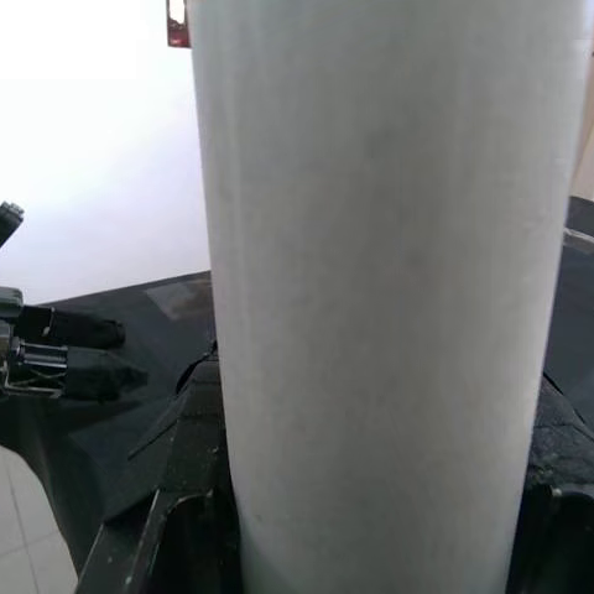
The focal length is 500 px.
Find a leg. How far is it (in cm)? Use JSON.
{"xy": [380, 285], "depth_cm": 4.9}
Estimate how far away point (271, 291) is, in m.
0.05
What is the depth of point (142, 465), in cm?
6.3
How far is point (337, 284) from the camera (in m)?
0.05
